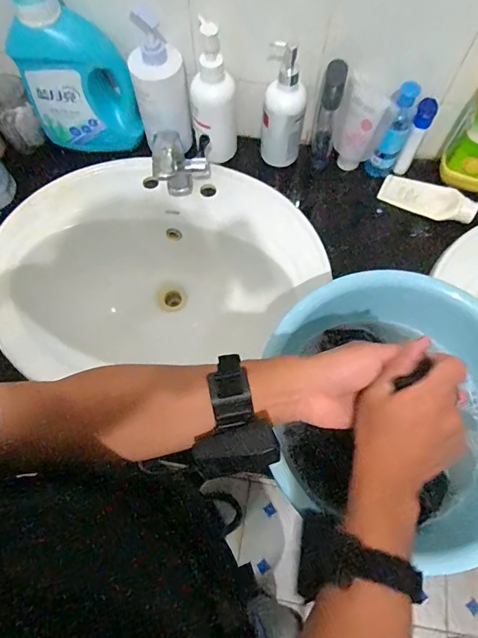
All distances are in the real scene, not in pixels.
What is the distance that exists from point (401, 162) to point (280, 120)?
0.221 meters

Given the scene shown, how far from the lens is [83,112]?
0.681 meters

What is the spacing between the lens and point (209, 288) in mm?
772

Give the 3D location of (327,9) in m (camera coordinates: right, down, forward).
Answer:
(0.117, -0.407, 0.552)

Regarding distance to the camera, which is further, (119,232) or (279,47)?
(119,232)

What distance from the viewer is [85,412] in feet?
1.125

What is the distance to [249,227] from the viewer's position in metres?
0.695

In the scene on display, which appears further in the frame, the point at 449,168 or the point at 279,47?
the point at 449,168

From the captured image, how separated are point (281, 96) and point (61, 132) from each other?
37.6 centimetres

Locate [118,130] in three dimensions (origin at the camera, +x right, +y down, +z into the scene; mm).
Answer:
(-207, -325, 725)

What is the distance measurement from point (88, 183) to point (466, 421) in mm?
690

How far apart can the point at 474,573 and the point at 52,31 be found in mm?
1584

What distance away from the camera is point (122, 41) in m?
0.881

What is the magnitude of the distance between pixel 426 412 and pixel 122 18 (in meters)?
0.909

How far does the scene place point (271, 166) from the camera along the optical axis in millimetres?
749

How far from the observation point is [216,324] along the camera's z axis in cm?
78.6

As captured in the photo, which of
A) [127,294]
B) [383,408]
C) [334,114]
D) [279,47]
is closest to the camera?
[383,408]

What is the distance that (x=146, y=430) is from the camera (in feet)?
1.168

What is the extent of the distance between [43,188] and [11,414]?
0.510 metres

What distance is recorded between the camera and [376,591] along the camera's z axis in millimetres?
294

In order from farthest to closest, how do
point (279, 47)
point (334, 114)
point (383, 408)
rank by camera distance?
point (334, 114)
point (279, 47)
point (383, 408)

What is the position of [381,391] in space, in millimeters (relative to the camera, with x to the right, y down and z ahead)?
(118, 61, 347)
